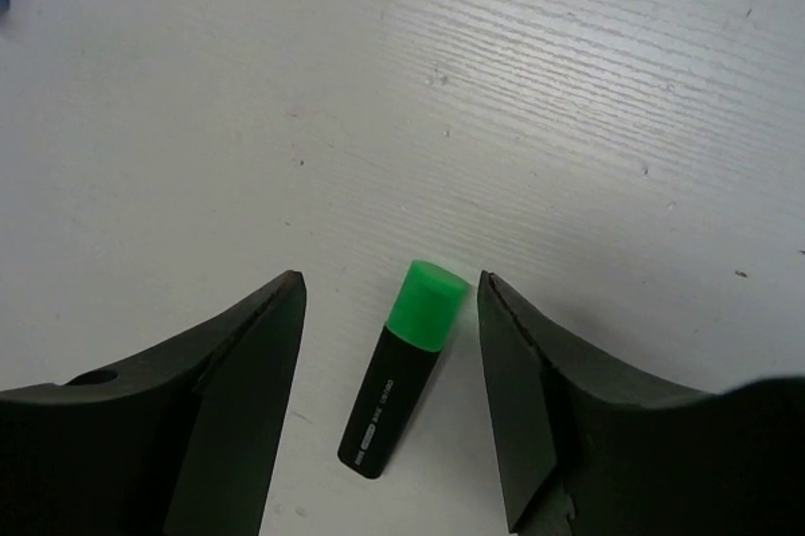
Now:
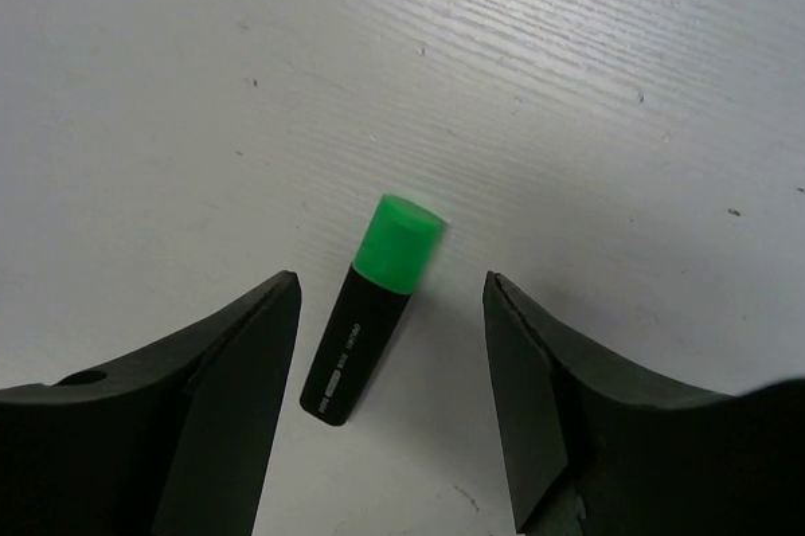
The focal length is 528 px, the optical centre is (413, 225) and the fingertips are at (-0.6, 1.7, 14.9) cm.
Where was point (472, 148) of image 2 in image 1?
[493, 217]
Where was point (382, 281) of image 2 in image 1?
[413, 340]
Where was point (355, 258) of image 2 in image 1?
[388, 318]
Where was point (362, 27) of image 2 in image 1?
[394, 113]
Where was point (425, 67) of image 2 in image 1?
[450, 147]
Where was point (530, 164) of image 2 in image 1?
[546, 231]
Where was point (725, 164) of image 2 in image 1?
[728, 229]
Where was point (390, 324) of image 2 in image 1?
[421, 379]
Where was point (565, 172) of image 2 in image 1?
[579, 238]
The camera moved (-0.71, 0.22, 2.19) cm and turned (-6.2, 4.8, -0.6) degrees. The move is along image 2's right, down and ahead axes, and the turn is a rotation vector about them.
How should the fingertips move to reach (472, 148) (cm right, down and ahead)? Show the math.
Match in image 1: (493, 217)
Lens distortion: small
Corrected for the turn = (493, 217) rotated by (6.2, -4.8, 0.6) degrees = (449, 160)
Shift in x = 449 − 472 = -23 px
Pixels from centre = 449 − 413 = 36 px
Depth = (focal length × move right − pixels from centre × move ahead) / shift = (528 × (-0.71) − 36 × 2.19) / (-23) = (-374.88 − 78.84) / (-23) = -453.72 / (-23) = 19.7 cm
Right of the camera = (x − centre x) × depth / focal length = (472 − 413) × 19.7 / 528 = 2.2 cm
Down from the camera = (y − centre y) × depth / focal length = (148 − 225) × 19.7 / 528 = -2.9 cm
Offset = (right, down, depth) − fingertips = (2.2, -2.9, 19.7) − (-0.6, 1.7, 14.9) = (2.8, -4.6, 4.8) cm
Is that point where the fingertips would close? no
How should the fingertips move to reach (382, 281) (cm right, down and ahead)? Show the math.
Match in image 1: (413, 340)
Lens distortion: small
Corrected for the turn = (413, 340) rotated by (6.2, -4.8, 0.6) degrees = (368, 281)
Shift in x = 368 − 382 = -14 px
Pixels from centre = 368 − 413 = -45 px
Depth = (focal length × move right − pixels from centre × move ahead) / shift = (528 × (-0.71) − (-45) × 2.19) / (-14) = (-374.88 − (-98.55)) / (-14) = -276.33 / (-14) = 19.7 cm
Right of the camera = (x − centre x) × depth / focal length = (382 − 413) × 19.7 / 528 = -1.2 cm
Down from the camera = (y − centre y) × depth / focal length = (281 − 225) × 19.7 / 528 = 2.1 cm
Offset = (right, down, depth) − fingertips = (-1.2, 2.1, 19.7) − (-0.6, 1.7, 14.9) = (-0.6, 0.4, 4.8) cm
Is that point where the fingertips would close? no
